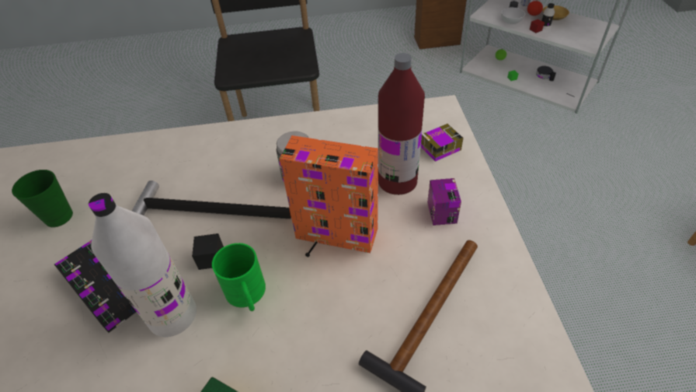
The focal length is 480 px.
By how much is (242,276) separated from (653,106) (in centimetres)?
248.8

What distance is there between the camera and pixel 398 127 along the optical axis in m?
0.916

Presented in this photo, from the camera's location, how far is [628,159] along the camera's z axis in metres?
2.236

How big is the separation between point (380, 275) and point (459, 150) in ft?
1.289

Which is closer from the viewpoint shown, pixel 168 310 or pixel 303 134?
pixel 168 310

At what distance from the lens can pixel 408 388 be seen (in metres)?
0.750

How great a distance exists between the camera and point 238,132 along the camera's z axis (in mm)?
1222

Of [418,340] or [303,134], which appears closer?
[418,340]

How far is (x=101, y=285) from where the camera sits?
892 mm

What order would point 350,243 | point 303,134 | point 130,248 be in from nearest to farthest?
point 130,248 < point 350,243 < point 303,134

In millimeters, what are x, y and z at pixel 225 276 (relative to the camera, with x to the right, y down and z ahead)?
(-228, 150, 902)

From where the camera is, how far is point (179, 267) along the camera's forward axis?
3.121 feet

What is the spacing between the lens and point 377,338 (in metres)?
0.833

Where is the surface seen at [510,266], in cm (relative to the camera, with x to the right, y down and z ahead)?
(30.9, 13.3, 91.9)

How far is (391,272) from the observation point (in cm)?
92.1

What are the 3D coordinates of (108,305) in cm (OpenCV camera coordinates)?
(-42.7, 19.5, 86.4)

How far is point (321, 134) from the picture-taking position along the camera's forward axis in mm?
1201

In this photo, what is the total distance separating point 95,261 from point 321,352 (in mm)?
476

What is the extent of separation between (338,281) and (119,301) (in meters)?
0.396

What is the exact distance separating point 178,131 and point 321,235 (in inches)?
21.07

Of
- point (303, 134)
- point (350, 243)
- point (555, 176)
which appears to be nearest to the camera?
point (350, 243)

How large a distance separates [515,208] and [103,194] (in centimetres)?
175.7

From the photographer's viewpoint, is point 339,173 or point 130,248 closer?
point 130,248
